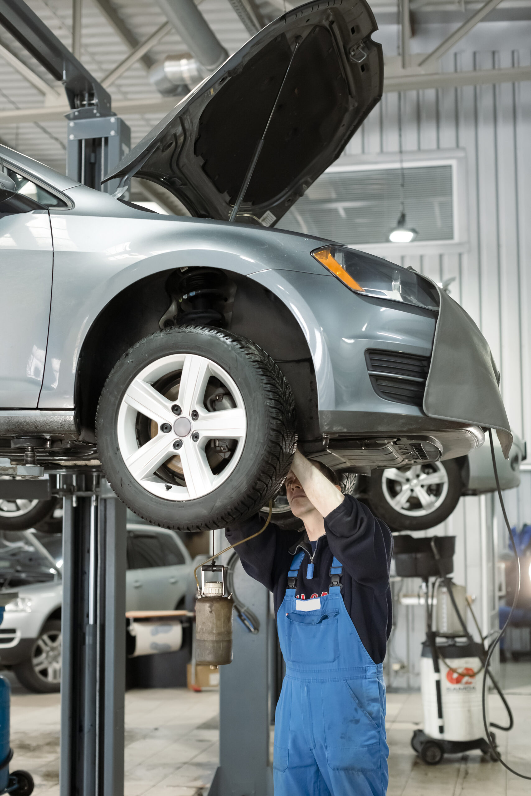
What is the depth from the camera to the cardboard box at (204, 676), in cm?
759.4
